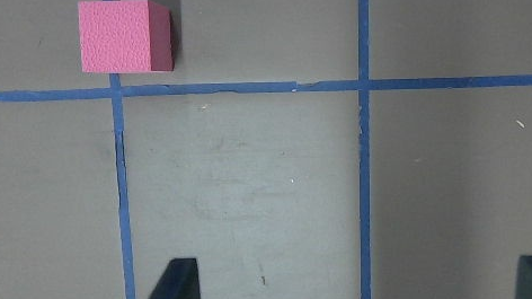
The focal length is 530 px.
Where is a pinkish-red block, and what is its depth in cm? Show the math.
Position in the image: (123, 36)
Opposite edges: (79, 37), (174, 37)
Size in pixels = 174 − 79 = 95 px
True size ≈ 8.3 cm
Depth = focal length × true size / size in pixels = 530 × 8.3 / 95 = 46.3 cm
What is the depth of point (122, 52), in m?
0.445
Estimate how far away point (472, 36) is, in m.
0.489
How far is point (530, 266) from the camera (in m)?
0.135
